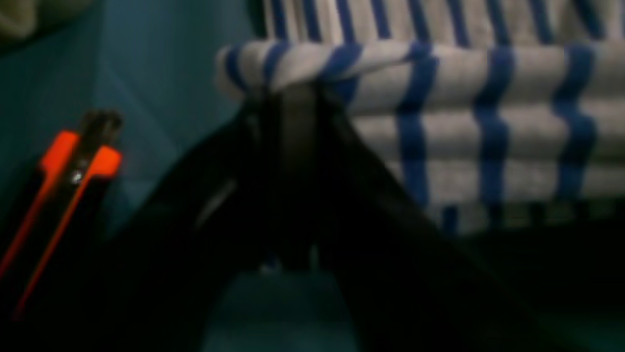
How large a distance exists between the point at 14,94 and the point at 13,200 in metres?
0.058

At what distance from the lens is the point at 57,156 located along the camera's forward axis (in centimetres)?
19.5

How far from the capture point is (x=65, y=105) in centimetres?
21.7

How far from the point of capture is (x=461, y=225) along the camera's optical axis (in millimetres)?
176

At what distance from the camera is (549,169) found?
0.513 feet

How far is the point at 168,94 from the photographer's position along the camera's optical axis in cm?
21.5

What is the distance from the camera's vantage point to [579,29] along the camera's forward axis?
0.649 ft

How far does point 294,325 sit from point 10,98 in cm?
18.7

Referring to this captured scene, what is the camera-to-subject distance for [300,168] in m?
0.099

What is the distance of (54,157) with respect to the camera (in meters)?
0.195

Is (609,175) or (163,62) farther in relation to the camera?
(163,62)

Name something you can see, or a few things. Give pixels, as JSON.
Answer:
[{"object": "bunched striped cloth", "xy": [531, 115]}]

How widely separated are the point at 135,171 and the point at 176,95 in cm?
4.3

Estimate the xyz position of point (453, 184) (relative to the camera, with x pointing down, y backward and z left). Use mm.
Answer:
(3, -157, -49)

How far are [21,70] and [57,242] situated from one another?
0.332ft

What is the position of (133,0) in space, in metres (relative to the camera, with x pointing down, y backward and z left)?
(-0.094, -0.224, 0.096)
